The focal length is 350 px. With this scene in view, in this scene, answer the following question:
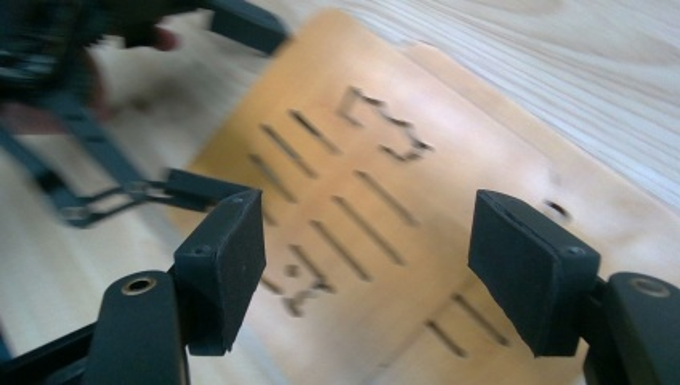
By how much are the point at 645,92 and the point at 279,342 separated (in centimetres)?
18.2

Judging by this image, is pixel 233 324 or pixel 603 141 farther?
pixel 603 141

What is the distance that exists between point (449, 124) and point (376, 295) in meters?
0.079

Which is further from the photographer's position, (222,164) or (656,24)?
(222,164)

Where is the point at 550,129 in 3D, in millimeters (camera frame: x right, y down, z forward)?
(82, -24, 134)

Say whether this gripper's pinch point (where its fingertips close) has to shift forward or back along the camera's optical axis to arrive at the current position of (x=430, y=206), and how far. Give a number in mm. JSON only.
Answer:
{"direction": "forward", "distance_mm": 33}

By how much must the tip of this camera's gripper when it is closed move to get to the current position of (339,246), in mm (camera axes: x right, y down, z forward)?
(-9, 18, 44)

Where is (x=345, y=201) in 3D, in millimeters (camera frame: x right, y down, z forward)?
(3, 4, 159)

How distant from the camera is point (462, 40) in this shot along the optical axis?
0.521 feet

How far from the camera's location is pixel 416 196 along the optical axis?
14.8 centimetres

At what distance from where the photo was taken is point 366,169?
0.157 m

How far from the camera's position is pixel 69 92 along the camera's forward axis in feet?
0.427

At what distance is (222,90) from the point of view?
20.4cm

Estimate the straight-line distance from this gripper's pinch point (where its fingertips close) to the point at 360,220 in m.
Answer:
0.043

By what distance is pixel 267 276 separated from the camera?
0.167 metres

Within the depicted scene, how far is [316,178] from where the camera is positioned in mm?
166

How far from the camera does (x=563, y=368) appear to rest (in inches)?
4.04

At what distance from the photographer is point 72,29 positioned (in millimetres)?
133

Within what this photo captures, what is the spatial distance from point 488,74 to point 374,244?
0.090 m

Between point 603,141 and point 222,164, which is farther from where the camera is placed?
point 222,164

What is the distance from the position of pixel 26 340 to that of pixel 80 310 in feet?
0.176

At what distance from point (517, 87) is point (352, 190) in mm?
83

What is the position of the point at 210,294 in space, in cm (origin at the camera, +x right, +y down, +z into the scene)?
(-2.5, 2.0, 6.8)

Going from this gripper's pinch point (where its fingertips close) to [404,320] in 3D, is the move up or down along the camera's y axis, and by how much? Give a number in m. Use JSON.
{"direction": "down", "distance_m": 0.046}

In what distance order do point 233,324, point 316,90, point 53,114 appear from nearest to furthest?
point 233,324
point 53,114
point 316,90

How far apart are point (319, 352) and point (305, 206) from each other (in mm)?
65

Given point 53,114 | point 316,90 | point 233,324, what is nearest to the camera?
point 233,324
